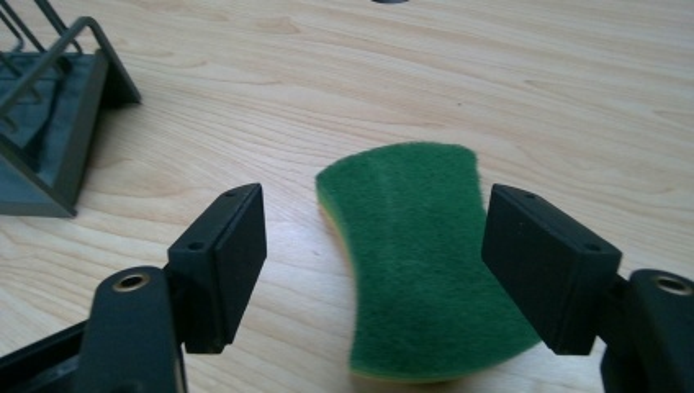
- Which is the more distant of the spot at pixel <139, 27> and the spot at pixel <275, 328>?
= spot at pixel <139, 27>
- Distance of the spot at pixel <157, 320> from camera < 10 cm?
= yes
- Locate the green sponge and estimate the distance from the camera (centimeters). If it isn't there, say "skip".
= <418, 271>, 13.5 cm
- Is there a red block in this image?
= no
